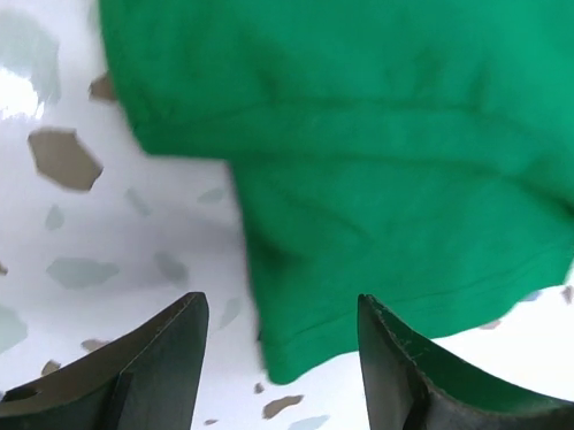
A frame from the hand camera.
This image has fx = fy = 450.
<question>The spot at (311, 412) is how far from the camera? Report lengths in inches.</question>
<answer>~8.3 inches.</answer>
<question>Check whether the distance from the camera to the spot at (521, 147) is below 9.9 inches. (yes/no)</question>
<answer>Yes.</answer>
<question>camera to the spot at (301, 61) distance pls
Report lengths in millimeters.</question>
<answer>~137 millimeters.</answer>
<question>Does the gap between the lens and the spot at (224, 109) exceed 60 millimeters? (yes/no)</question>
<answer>Yes.</answer>
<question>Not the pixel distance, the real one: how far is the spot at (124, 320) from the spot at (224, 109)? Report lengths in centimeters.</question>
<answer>~8.3 centimeters.</answer>
